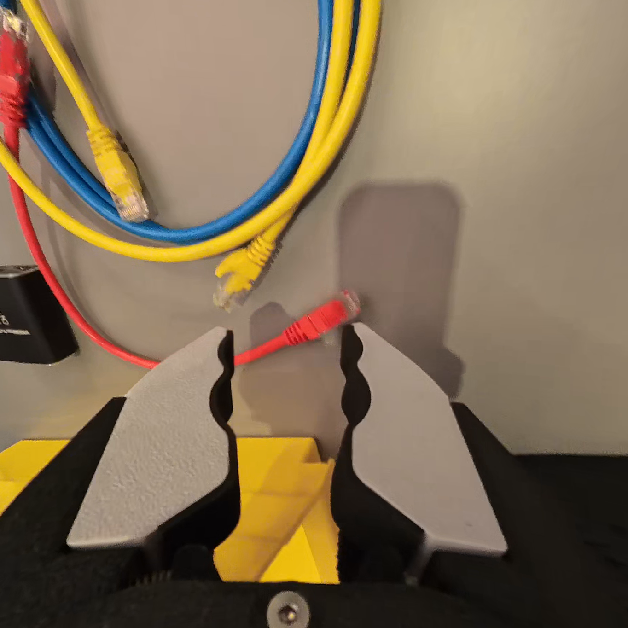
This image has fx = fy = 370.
From the lens, the point at (x=2, y=484) is about 0.218 meters away.
The depth of the point at (x=457, y=381) is 0.178 meters.
Measured from the camera, the farther of the point at (x=200, y=584) and the point at (x=2, y=498) is the point at (x=2, y=498).
Measured point to point, the point at (x=200, y=584) and the point at (x=609, y=150) are 0.171 meters apart.
From the point at (x=2, y=484) to the point at (x=2, y=498) it is 0.021 meters.
Seen from the camera, the point at (x=609, y=150) lies at a depth of 0.137 meters.
From the camera's viewpoint, the farther of the point at (x=483, y=415) and the point at (x=429, y=99) is the point at (x=483, y=415).
